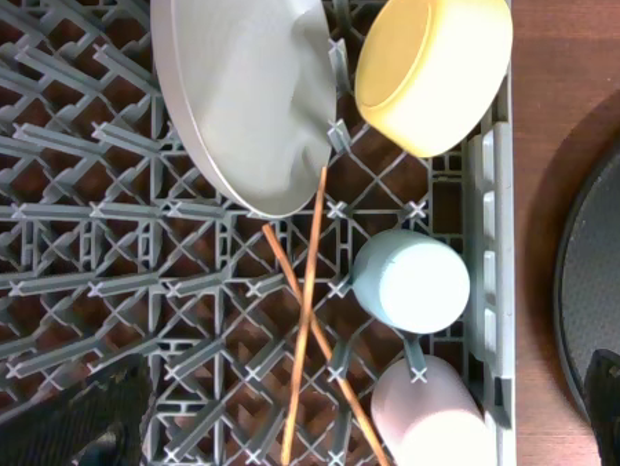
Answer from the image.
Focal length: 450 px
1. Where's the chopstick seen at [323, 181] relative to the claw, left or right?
Hmm, left.
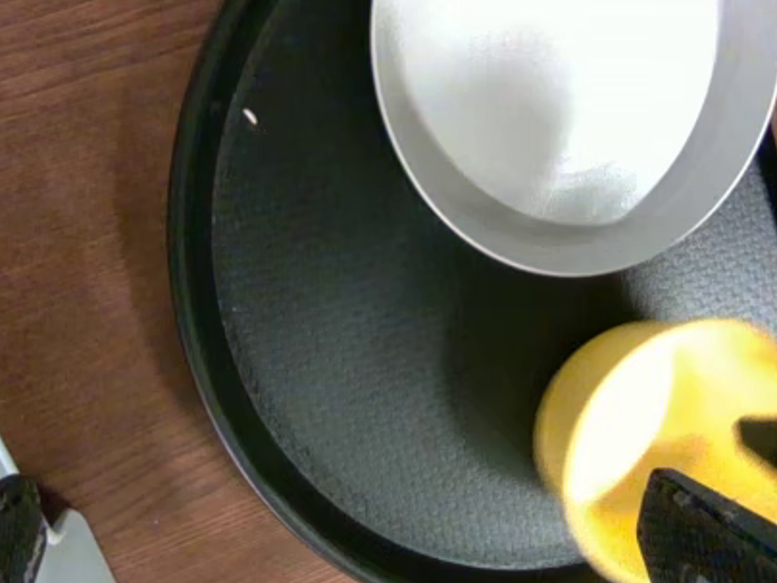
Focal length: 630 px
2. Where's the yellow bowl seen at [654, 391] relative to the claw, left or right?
Hmm, right.
